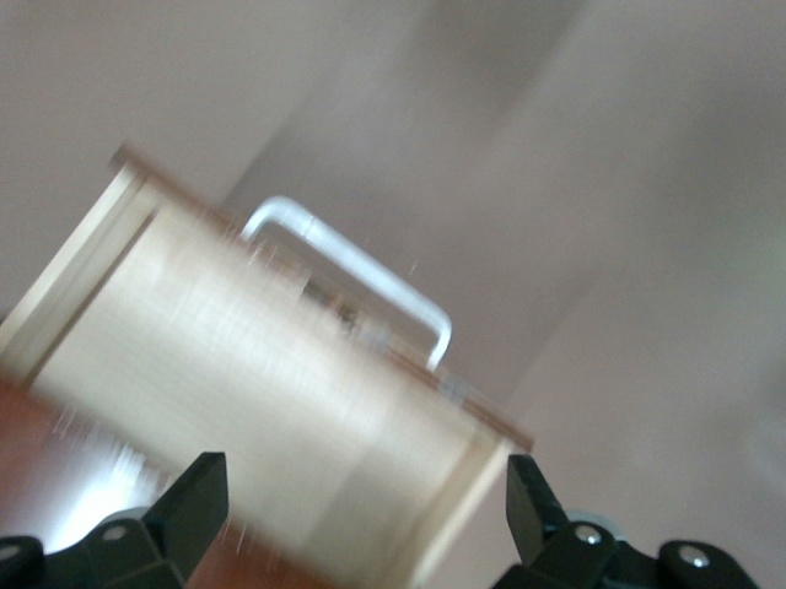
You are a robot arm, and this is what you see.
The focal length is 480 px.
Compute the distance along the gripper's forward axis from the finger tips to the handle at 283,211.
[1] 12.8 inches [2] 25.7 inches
1
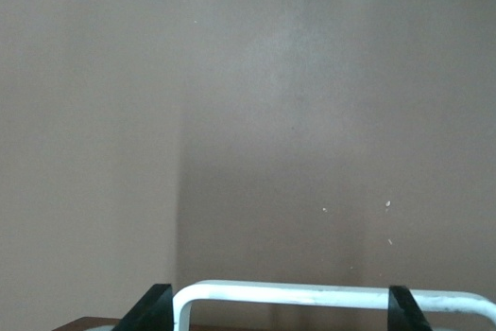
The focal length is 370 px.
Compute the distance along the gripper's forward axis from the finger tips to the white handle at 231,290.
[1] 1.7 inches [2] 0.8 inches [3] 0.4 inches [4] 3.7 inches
2
